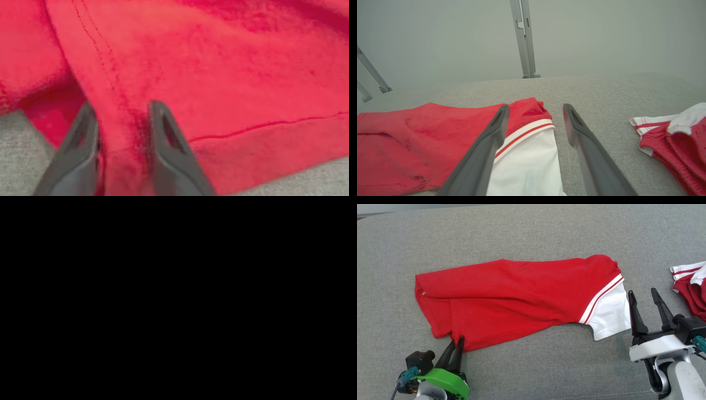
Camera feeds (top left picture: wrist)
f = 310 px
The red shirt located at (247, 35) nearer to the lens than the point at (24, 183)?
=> No
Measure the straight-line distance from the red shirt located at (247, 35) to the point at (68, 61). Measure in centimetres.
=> 9.1 centimetres
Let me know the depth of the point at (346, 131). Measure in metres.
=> 0.166 metres
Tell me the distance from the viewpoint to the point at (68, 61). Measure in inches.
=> 4.5 inches
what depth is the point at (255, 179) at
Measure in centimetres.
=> 13.8 centimetres
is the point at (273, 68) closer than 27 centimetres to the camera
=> Yes
